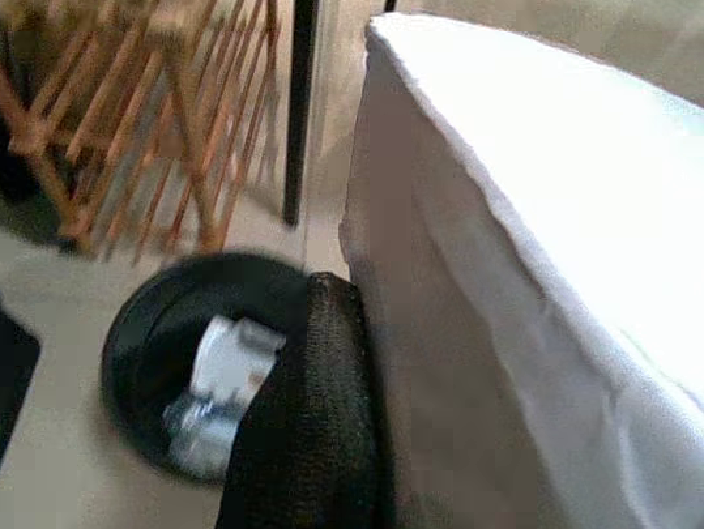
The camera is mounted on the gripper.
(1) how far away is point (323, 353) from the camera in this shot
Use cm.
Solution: 6.7 cm
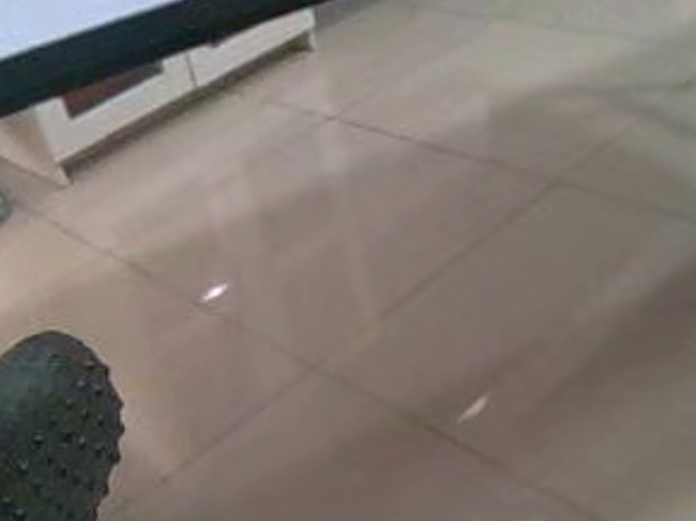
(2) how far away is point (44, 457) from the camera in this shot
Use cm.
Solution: 8.3 cm
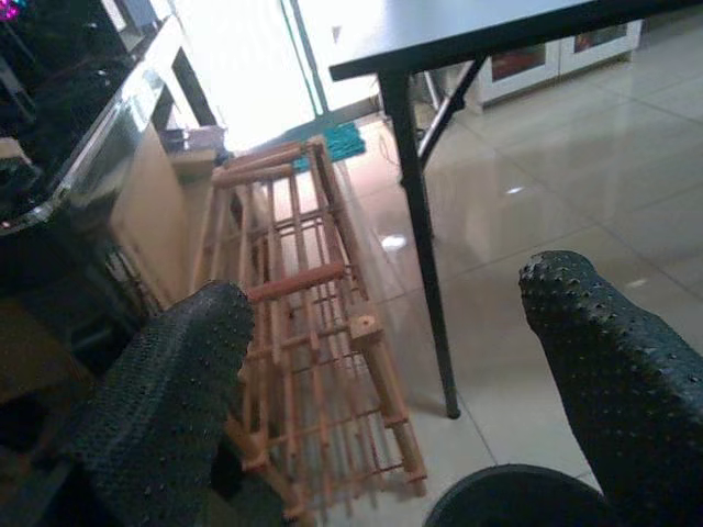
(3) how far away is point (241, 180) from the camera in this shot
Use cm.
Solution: 80.0 cm
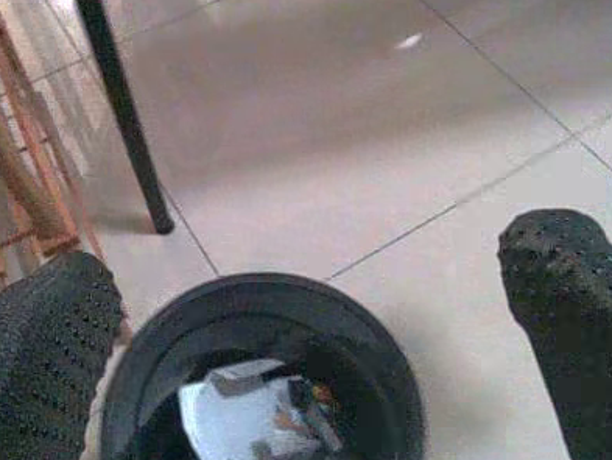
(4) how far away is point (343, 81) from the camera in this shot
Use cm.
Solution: 91.8 cm
